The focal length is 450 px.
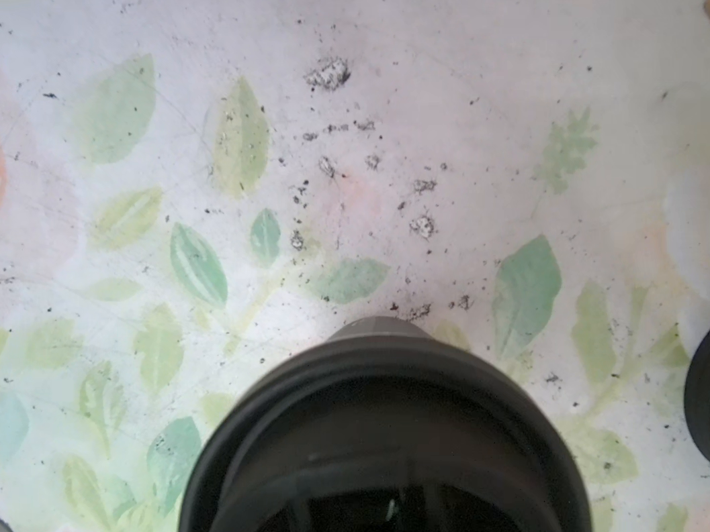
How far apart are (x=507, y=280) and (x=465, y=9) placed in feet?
0.351

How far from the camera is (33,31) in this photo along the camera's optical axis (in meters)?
0.204

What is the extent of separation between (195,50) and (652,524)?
0.298 meters

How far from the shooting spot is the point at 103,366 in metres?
0.211

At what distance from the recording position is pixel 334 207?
0.668 ft

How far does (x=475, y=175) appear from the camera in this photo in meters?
0.201

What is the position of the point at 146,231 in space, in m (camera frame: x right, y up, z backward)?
(-0.090, 0.012, -0.207)

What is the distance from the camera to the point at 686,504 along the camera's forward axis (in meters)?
0.206

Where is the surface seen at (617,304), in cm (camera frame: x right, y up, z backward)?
(12.3, -1.8, -20.2)

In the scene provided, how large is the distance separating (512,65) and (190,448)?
216 mm

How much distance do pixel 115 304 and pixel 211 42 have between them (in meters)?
0.112

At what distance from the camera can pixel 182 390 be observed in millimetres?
210

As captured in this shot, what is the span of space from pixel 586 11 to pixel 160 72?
178mm

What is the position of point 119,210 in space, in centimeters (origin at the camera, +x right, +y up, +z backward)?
(-10.0, 2.1, -20.6)

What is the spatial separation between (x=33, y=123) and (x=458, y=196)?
181 millimetres

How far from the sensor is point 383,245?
204 millimetres

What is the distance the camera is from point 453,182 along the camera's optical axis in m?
0.201

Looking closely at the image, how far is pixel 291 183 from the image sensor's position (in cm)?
20.4
